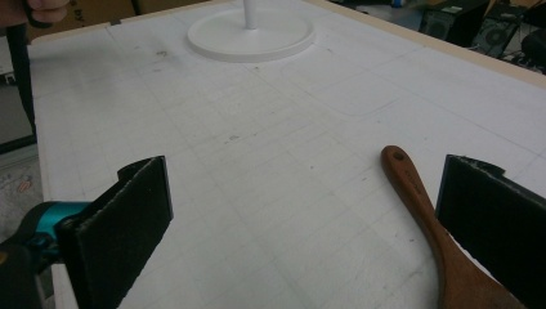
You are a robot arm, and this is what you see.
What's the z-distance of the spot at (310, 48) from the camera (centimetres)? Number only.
41.6

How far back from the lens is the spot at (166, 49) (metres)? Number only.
0.431

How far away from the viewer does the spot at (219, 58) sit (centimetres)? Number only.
39.8

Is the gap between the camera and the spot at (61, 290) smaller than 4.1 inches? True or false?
False

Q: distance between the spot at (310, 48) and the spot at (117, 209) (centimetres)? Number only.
40.4

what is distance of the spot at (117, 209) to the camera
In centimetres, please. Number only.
6.1

